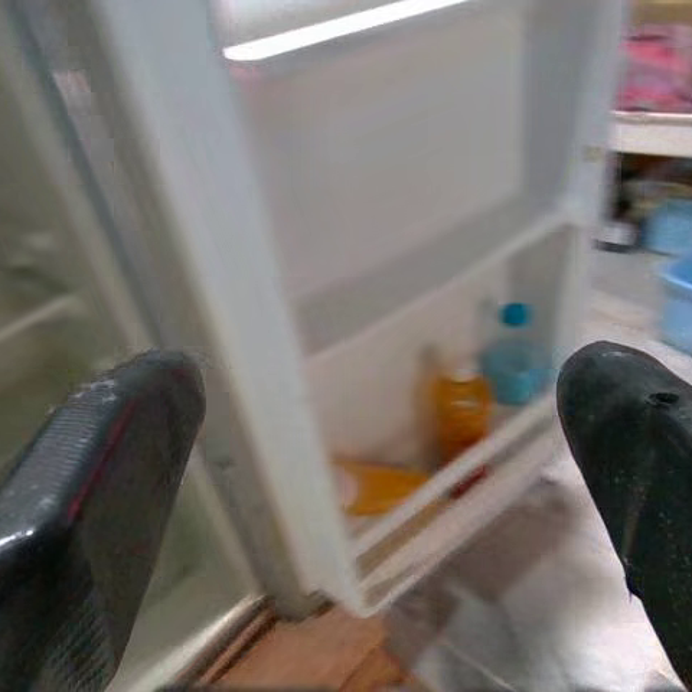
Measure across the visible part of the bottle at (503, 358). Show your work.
True size ≈ 6.6 cm
Opposite edges: (482, 367), (538, 345)
Size in the image = √((538 − 482)² + (367 − 345)²) = 60 px
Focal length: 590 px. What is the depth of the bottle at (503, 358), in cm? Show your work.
Distance from the camera = focal length × true size / size in the image = 590 × 6.6 / 60 = 64.9 cm
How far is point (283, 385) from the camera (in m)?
0.40
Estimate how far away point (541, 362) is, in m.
0.64
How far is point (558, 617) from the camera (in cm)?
81.2
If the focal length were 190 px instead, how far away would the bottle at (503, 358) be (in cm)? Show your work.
Distance from the camera = focal length × true size / size in the image = 190 × 6.6 / 60 = 20.9 cm
